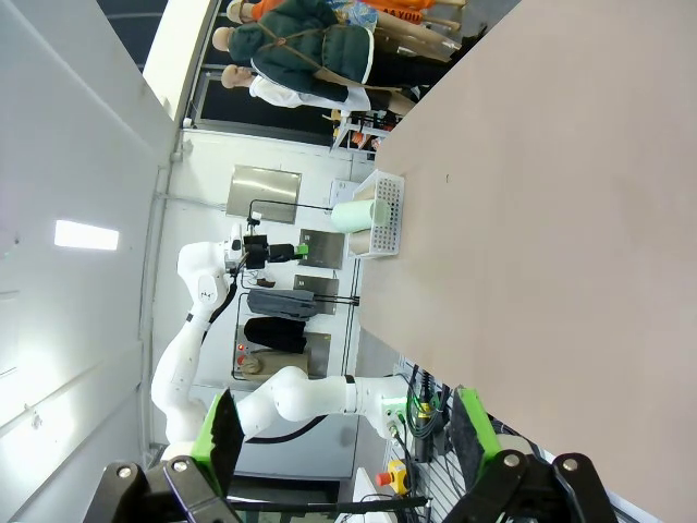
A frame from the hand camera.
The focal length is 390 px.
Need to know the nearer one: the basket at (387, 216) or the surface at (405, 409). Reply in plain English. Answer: The basket at (387, 216) sits closer.
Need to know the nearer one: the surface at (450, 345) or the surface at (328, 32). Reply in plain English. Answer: The surface at (450, 345) sits closer.
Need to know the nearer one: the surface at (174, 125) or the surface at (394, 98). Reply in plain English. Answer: The surface at (394, 98) sits closer.
